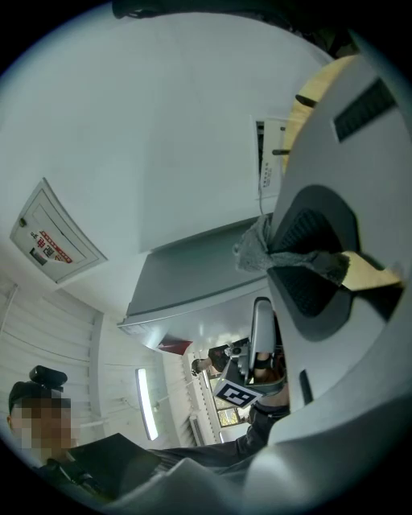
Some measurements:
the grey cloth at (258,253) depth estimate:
9 cm.
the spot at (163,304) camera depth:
45 cm.
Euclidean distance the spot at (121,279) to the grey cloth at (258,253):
122 cm.
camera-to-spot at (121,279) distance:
98 cm.
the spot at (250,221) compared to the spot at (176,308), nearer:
The spot at (176,308).
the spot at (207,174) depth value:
39 cm.
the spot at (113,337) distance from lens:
152 cm.
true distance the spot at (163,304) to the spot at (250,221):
76 cm.
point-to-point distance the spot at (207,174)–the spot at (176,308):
50 cm.
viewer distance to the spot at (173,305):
44 cm.
